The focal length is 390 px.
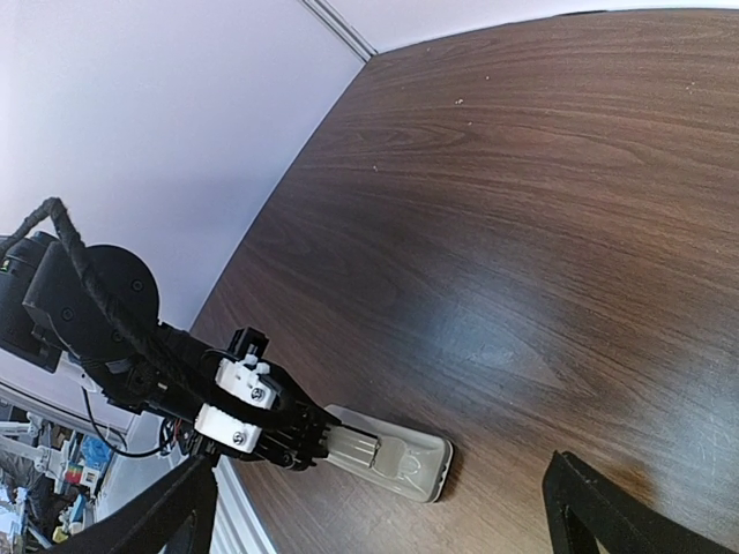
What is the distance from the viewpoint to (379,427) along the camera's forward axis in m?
0.285

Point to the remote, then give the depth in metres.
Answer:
[398, 456], 0.257 metres

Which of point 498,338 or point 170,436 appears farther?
point 170,436

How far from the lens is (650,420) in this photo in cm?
17.8

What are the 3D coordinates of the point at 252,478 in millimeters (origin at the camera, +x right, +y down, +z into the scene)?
(-136, 226, 380)

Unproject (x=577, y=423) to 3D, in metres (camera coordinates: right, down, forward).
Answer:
(0.125, 0.092, 0.209)

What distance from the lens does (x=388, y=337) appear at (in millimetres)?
350

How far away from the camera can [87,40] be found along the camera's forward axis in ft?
1.568

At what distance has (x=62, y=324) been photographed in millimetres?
137

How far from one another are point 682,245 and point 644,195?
5.2 cm

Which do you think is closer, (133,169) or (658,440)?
(658,440)

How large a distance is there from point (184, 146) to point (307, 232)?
33.3 centimetres

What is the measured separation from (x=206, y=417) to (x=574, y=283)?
0.839 feet

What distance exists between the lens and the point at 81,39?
1.543ft

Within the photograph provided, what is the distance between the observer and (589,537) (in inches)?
2.89

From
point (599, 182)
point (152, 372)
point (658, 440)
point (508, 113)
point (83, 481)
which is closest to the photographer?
point (658, 440)

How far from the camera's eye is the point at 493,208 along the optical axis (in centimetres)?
33.8

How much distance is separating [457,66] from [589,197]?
333 millimetres
